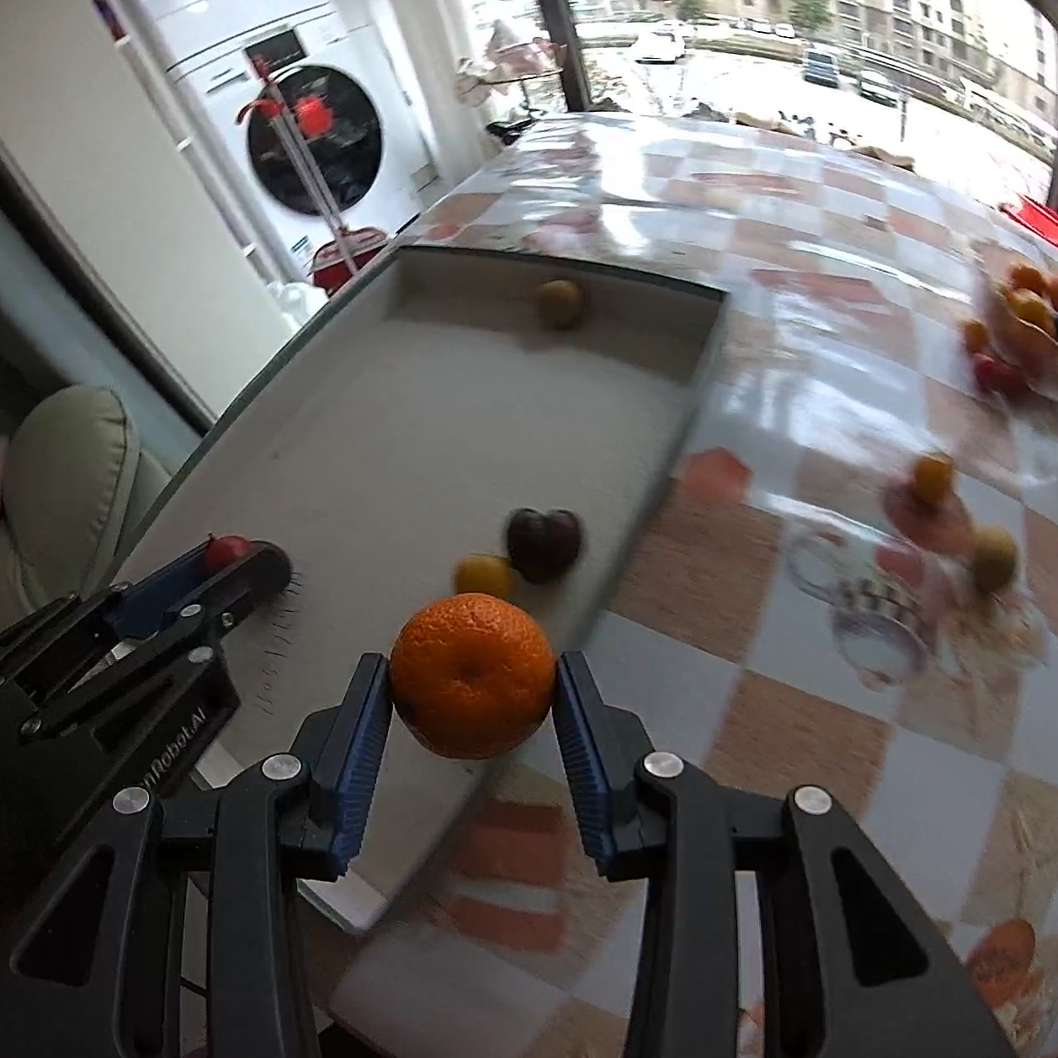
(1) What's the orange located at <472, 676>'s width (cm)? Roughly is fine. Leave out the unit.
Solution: 4
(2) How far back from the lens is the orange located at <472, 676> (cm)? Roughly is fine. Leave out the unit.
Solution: 10
